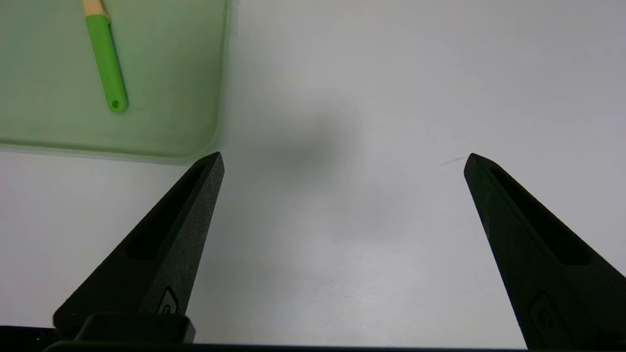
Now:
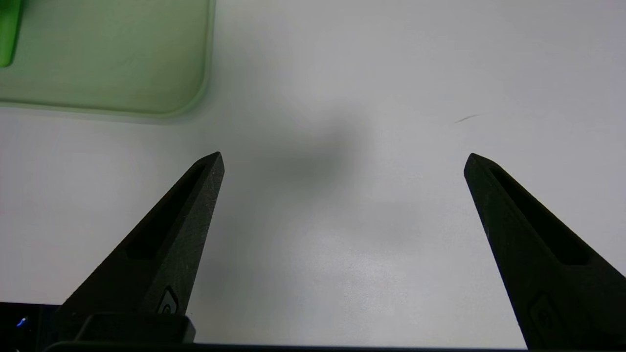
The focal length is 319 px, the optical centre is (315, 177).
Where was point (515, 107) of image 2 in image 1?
[499, 150]
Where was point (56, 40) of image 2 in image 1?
[83, 88]
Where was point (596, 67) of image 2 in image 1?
[571, 115]
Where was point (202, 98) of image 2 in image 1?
[214, 141]
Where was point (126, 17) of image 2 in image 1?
[146, 68]
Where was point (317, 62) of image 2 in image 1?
[319, 109]
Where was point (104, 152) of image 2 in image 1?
[124, 190]
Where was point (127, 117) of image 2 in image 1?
[145, 158]
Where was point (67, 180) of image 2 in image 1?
[89, 215]
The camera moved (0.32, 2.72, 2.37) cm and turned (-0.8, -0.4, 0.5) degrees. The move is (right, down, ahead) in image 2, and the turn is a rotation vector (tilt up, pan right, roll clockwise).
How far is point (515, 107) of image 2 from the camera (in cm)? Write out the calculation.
Same point in image 1: (499, 150)
Lens distortion: small
Without the rotation = (499, 150) rotated by (0.8, 0.4, -0.5) degrees = (502, 144)
Parallax in y = 144 − 107 = 37 px
Pixels from centre = 144 − 177 = -33 px
Depth = (focal length × move down − pixels from centre × move ahead) ÷ parallax = (319 × 2.72 − (-33) × 2.37) ÷ 37 = (867.68 − (-78.21)) ÷ 37 = 945.89 ÷ 37 = 25.6 cm
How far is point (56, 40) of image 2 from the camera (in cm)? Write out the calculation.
Same point in image 1: (83, 88)
Lens distortion: small
Without the rotation = (83, 88) rotated by (0.8, 0.4, -0.5) degrees = (85, 86)
Parallax in y = 86 − 40 = 46 px
Pixels from centre = 86 − 177 = -91 px
Depth = (focal length × move down − pixels from centre × move ahead) ÷ parallax = (319 × 2.72 − (-91) × 2.37) ÷ 46 = (867.68 − (-215.67)) ÷ 46 = 1083.35 ÷ 46 = 23.6 cm
